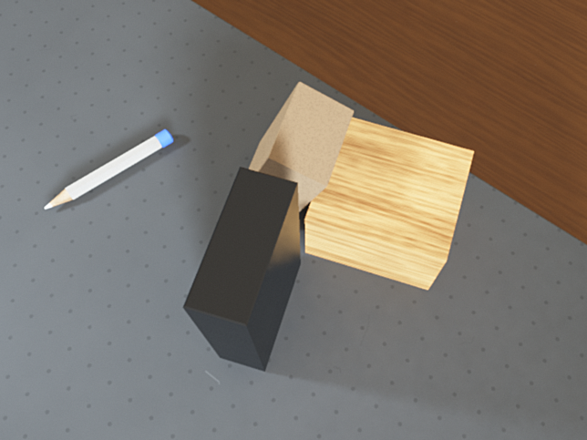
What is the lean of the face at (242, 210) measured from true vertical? Around 90 degrees
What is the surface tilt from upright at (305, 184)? Around 0 degrees
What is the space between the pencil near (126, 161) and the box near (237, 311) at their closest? Around 10.3 cm
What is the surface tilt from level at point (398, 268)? Around 90 degrees
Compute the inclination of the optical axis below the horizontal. Around 65 degrees
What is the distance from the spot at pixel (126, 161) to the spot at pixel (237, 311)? Around 19.3 cm
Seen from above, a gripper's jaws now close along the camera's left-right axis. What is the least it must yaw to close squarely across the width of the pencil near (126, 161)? Around 57 degrees
